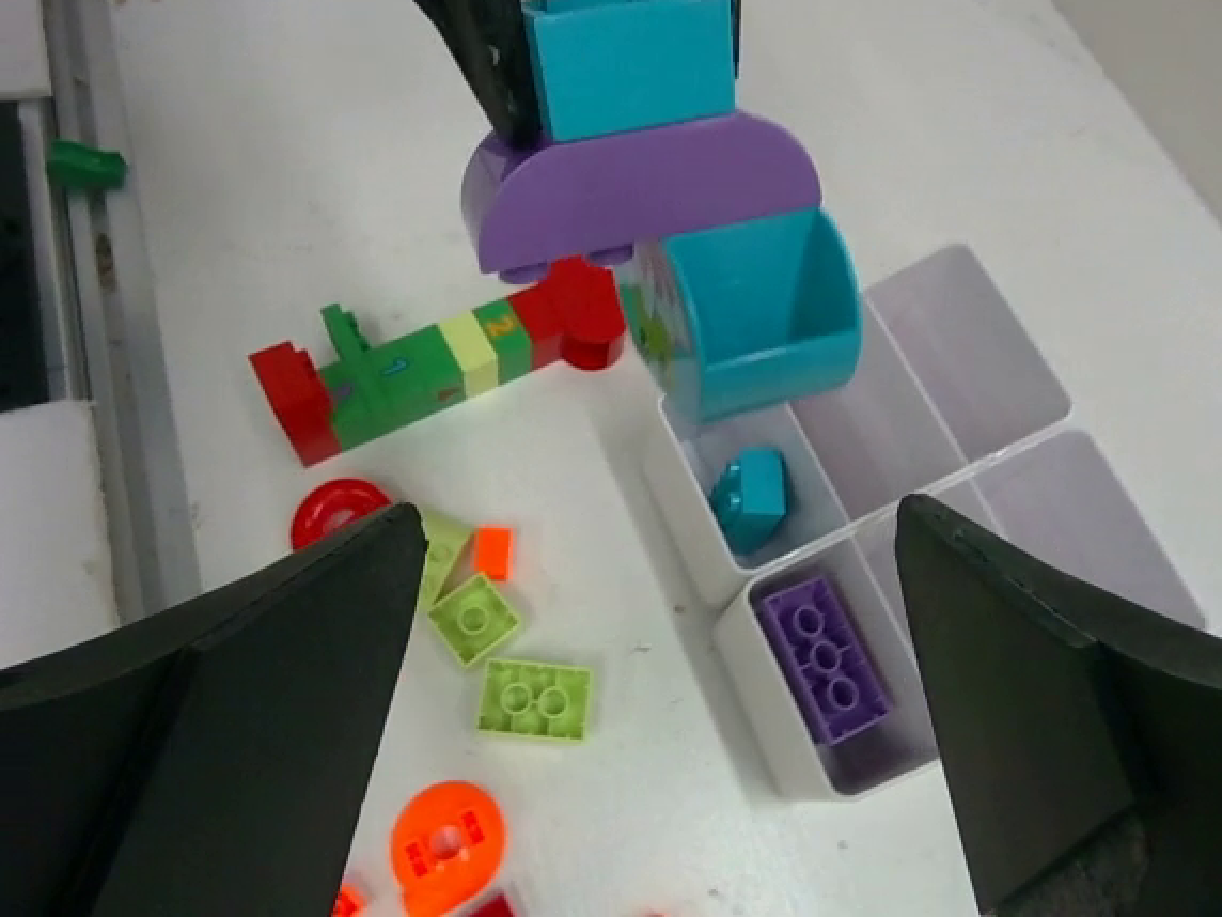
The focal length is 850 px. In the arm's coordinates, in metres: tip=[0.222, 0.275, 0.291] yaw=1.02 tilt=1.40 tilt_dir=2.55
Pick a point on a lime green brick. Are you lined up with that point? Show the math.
Lime green brick: pixel (535, 702)
Spot straight below the gripper: (553, 741)
Error right in the picture ≈ -0.010 m
Error up in the picture ≈ 0.016 m
Picture right, in the arm's axes = (cos(yaw), sin(yaw)) = (cos(1.02), sin(1.02)) = (0.523, 0.852)
Picture up, in the arm's axes = (-sin(yaw), cos(yaw)) = (-0.852, 0.523)
Move = error right × picture right + error up × picture up = -0.010 × (0.523, 0.852) + 0.016 × (-0.852, 0.523) = (-0.019, 0.000) m
New position = tip + move = (0.222, 0.275) + (-0.019, 0.000) = (0.203, 0.275) m
Distance to move = √((-0.019)² + 0.000²) = 0.019 m
Lined up (within 0.02 m)? 0.019 < 0.02, so yes
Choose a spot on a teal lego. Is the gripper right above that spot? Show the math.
Teal lego: pixel (633, 56)
Spot straight below the gripper: (553, 741)
Error right in the picture ≈ -0.014 m, after correcting for the viewing angle (in raw pixels, the point is right of the landing spot)
Error up in the picture ≈ 0.059 m
Picture right, in the arm's axes = (cos(yaw), sin(yaw)) = (cos(1.02), sin(1.02)) = (0.523, 0.852)
Picture up, in the arm's axes = (-sin(yaw), cos(yaw)) = (-0.852, 0.523)
Move = error right × picture right + error up × picture up = -0.014 × (0.523, 0.852) + 0.059 × (-0.852, 0.523) = (-0.058, 0.019) m
New position = tip + move = (0.222, 0.275) + (-0.058, 0.019) = (0.164, 0.294) m
Distance to move = √((-0.058)² + 0.019²) = 0.061 m
Lined up (within 0.02 m)? 0.061 ≥ 0.02, so no
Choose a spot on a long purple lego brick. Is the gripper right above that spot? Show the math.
Long purple lego brick: pixel (808, 629)
Spot straight below the gripper: (553, 741)
Error right in the picture ≈ 0.103 m
Error up in the picture ≈ 0.042 m
Picture right, in the arm's axes = (cos(yaw), sin(yaw)) = (cos(1.02), sin(1.02)) = (0.523, 0.852)
Picture up, in the arm's axes = (-sin(yaw), cos(yaw)) = (-0.852, 0.523)
Move = error right × picture right + error up × picture up = 0.103 × (0.523, 0.852) + 0.042 × (-0.852, 0.523) = (0.018, 0.110) m
New position = tip + move = (0.222, 0.275) + (0.018, 0.110) = (0.240, 0.385) m
Distance to move = √(0.018² + 0.110²) = 0.111 m
Lined up (within 0.02 m)? 0.111 ≥ 0.02, so no
